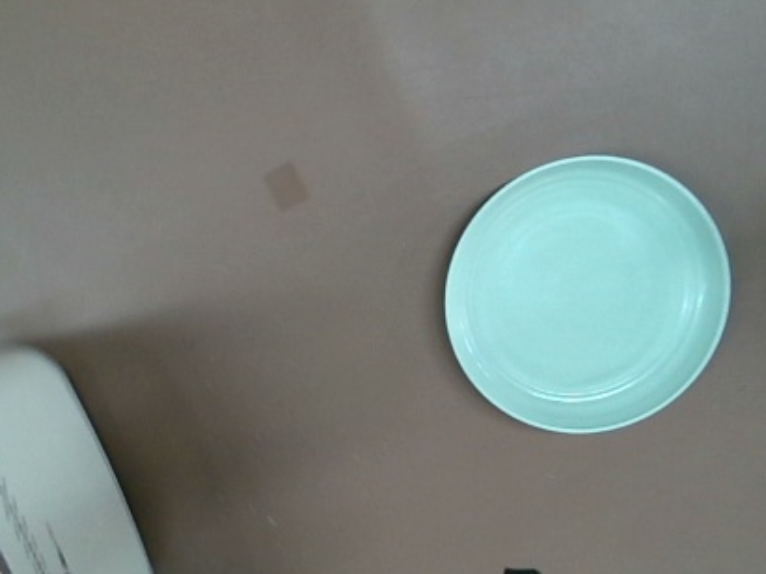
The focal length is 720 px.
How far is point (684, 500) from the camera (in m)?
0.559
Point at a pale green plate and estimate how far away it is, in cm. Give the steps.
Position in the image: (588, 287)
Opposite edges: (446, 294), (729, 294)
Size in the image = 729 − 446 = 283 px
Physical size ≈ 19.9 cm
Depth = focal length × physical size / size in the image = 720 × 19.9 / 283 = 50.6 cm
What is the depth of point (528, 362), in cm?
53.4
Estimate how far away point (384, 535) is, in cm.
57.8
